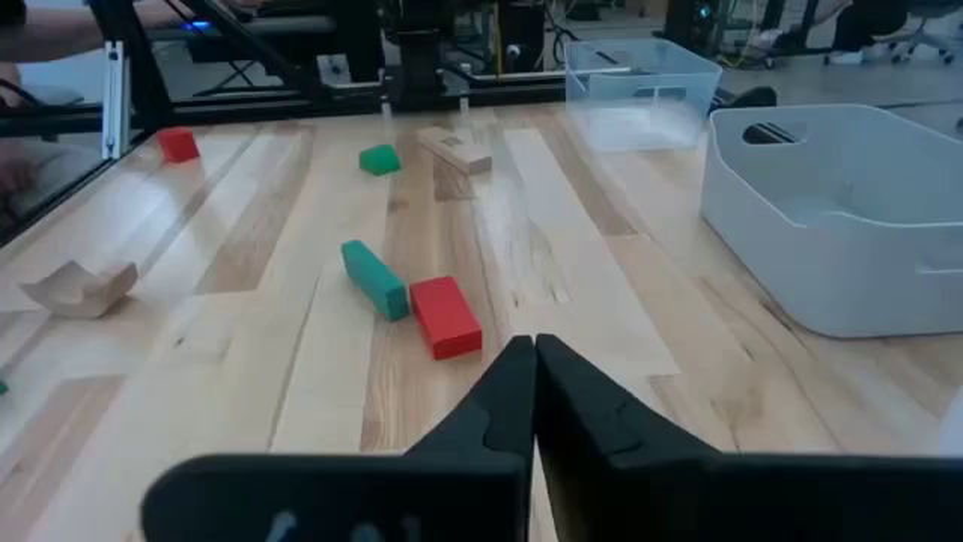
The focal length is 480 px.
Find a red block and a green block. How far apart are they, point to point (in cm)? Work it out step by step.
Red block: pixel (440, 306), depth ≈ 30.5 cm
Green block: pixel (379, 283), depth ≈ 31.3 cm
Gap across the image ≈ 4.2 cm
Depth gap = 31.3 - 30.5 = 0.8 cm
Distance = √(gap across the image² + depth gap²) = √(4.2² + 0.8²) = 4.3 cm
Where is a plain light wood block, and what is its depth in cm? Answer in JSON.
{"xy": [467, 155], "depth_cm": 51.5}
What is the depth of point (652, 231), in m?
0.399
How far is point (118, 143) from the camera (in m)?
0.570
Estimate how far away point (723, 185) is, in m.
0.367
